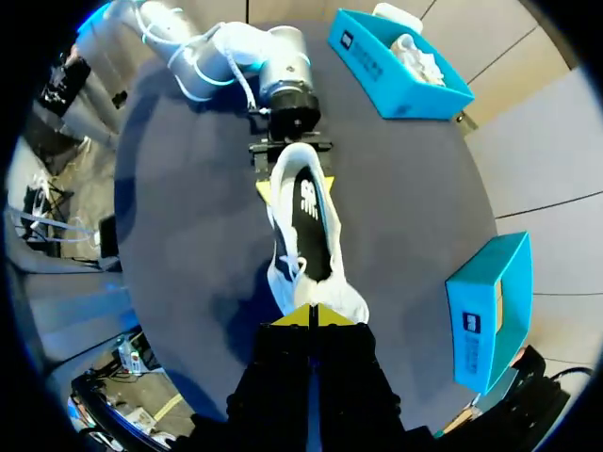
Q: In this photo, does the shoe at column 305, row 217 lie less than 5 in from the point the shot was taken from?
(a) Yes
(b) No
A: b
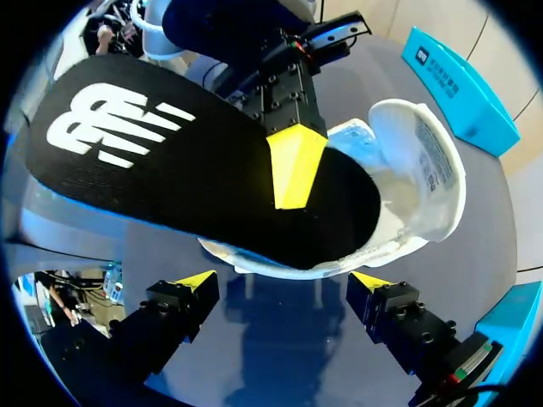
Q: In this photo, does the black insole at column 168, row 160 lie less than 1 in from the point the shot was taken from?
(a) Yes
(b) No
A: b
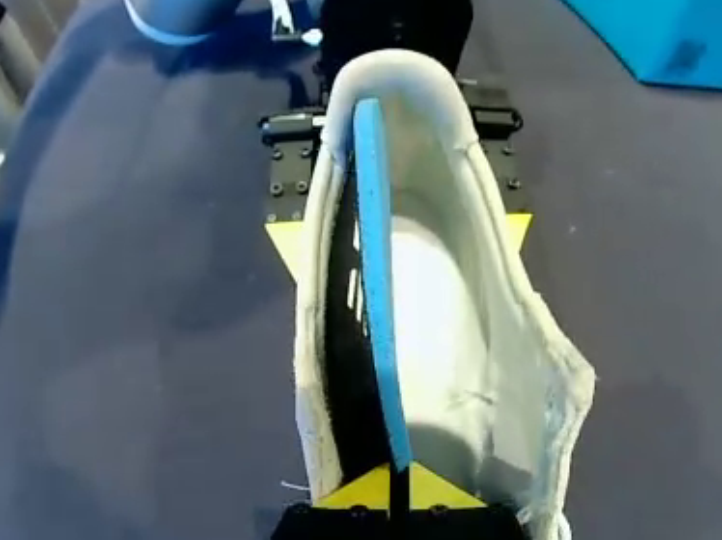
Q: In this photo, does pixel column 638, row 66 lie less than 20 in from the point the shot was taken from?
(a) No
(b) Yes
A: b
